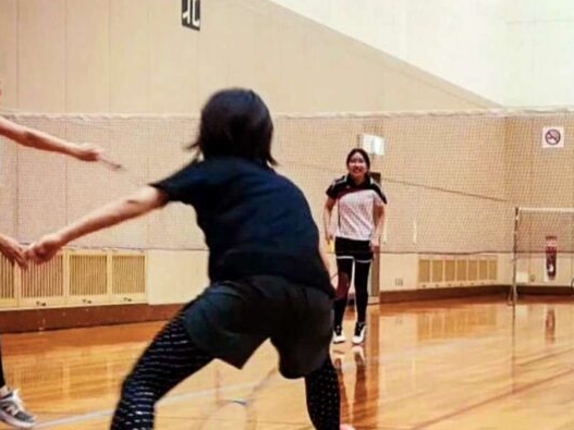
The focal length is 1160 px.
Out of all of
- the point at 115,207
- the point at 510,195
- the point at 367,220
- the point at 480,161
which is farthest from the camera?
the point at 480,161

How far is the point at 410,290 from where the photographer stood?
2338 centimetres

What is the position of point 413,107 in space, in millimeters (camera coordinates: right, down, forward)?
(2568, -2193, 23454)

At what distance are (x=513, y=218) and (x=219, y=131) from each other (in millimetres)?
16677

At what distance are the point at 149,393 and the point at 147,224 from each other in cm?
1068

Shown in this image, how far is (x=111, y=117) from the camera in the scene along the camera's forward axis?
11.0 m

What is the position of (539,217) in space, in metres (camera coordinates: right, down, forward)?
(5.16, 0.04, 23.45)

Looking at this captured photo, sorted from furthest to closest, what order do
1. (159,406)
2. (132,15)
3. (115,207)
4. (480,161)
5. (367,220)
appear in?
(480,161), (132,15), (367,220), (159,406), (115,207)

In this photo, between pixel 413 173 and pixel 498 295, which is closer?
pixel 413 173

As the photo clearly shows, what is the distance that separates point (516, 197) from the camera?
56.4 ft

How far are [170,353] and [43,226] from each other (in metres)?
8.60

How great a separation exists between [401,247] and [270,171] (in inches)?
609

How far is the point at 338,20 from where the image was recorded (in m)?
19.6

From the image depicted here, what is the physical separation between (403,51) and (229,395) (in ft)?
52.8

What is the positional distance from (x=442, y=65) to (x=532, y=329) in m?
11.5

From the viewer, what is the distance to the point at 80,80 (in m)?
13.6

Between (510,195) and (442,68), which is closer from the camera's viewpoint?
(510,195)

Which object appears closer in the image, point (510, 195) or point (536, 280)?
point (510, 195)

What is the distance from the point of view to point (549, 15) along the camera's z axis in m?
28.1

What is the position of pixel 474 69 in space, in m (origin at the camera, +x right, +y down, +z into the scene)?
(4.38, -3.42, 26.95)

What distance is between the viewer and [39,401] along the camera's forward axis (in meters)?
7.26

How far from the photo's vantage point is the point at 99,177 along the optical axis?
489 inches

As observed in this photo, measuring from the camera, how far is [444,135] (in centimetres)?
1775
